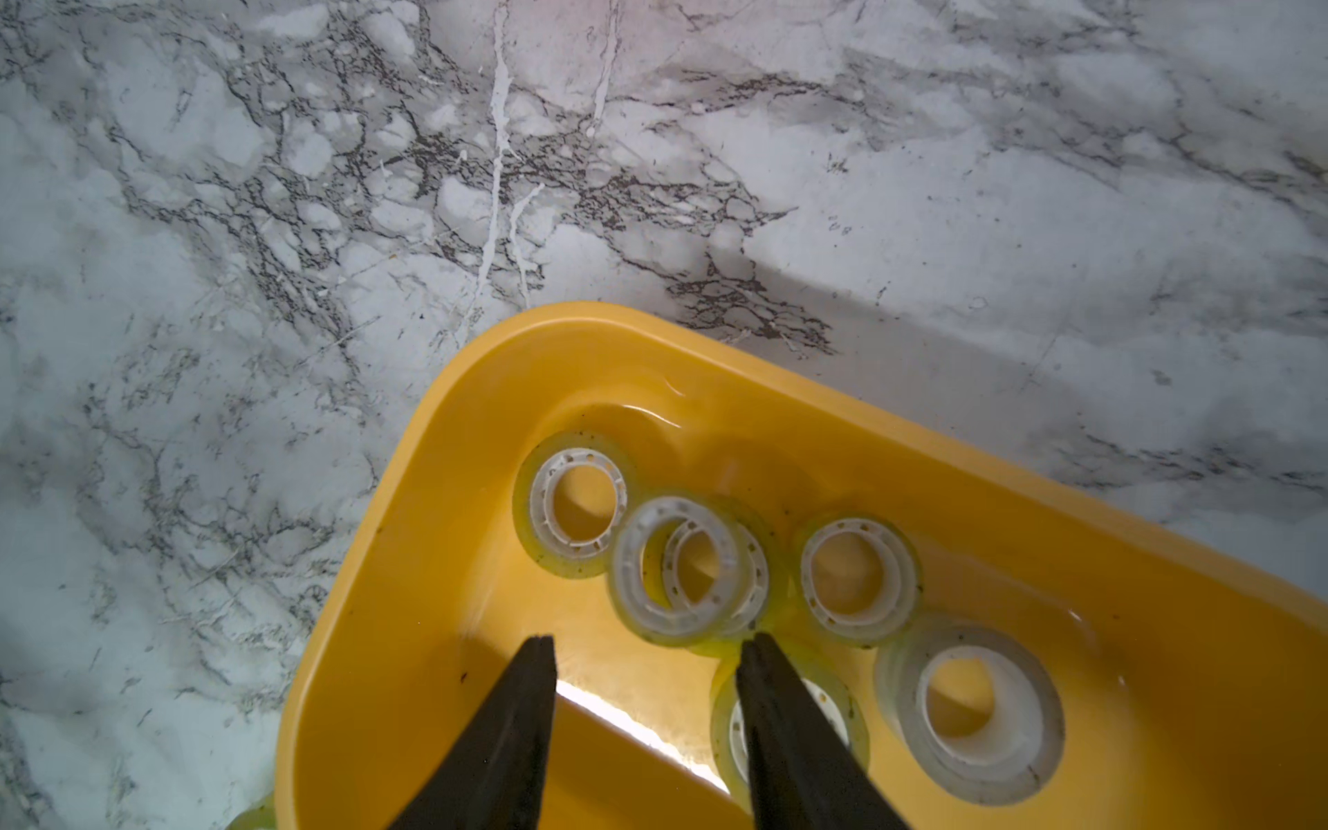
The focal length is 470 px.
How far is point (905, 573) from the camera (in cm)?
15.2
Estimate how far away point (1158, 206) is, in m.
0.176
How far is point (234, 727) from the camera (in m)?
0.189
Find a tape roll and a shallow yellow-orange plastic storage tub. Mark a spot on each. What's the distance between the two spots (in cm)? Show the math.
Tape roll: at (993, 765), depth ≈ 14.0 cm
Shallow yellow-orange plastic storage tub: at (1183, 647), depth ≈ 13.4 cm
Offset across the image ≈ 6.2 cm
Depth offset = 14.0 - 13.4 = 0.6 cm
Total distance = sqrt(offset across the image^2 + depth offset^2) = sqrt(6.2^2 + 0.6^2) = 6.2 cm
